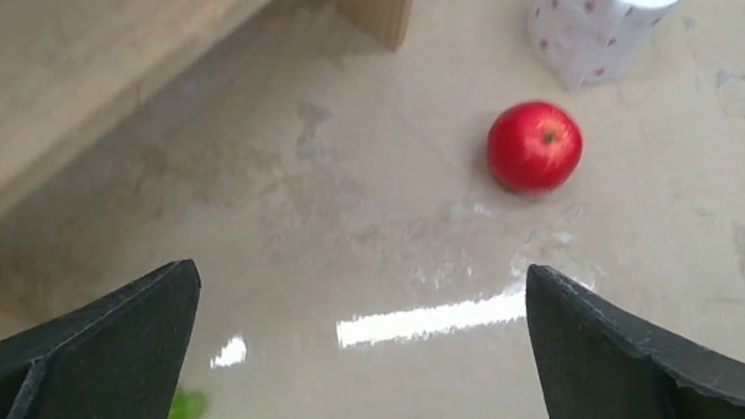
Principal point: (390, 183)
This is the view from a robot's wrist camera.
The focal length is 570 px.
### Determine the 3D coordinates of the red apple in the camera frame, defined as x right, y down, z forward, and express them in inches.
[4.4, -1.4, 17.5]

